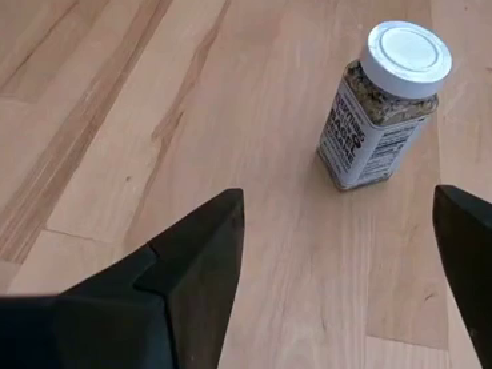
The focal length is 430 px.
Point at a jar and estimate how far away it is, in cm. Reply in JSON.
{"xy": [387, 97], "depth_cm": 22.0}
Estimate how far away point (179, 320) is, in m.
0.064
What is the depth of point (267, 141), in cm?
29.9
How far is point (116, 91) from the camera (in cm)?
30.3
